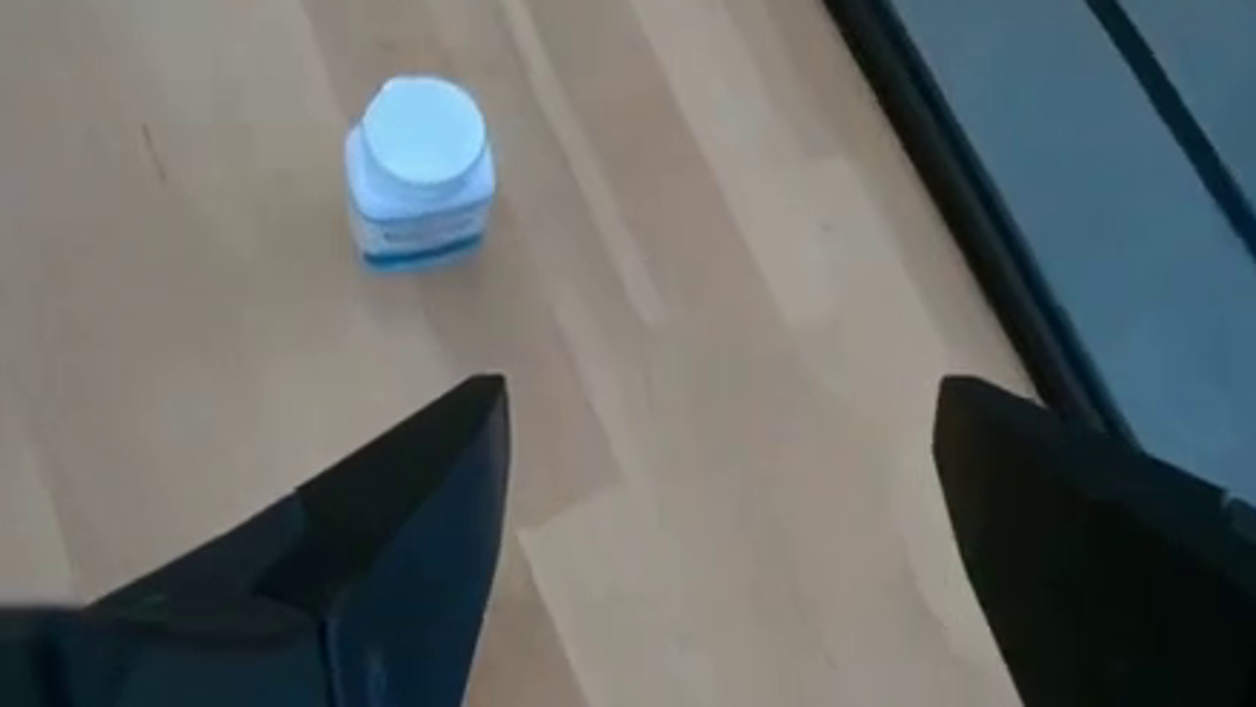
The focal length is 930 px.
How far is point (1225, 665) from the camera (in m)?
0.061
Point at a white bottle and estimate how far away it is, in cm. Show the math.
Location: (416, 144)
Edge pixels: (347, 174), (493, 174)
Span in the image = 493 - 347 = 146 px
True span ≈ 4.9 cm
Distance from the camera = focal length × true span / span in the image = 930 × 4.9 / 146 = 31.2 cm
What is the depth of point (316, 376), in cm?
34.9
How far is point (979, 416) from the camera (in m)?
0.094
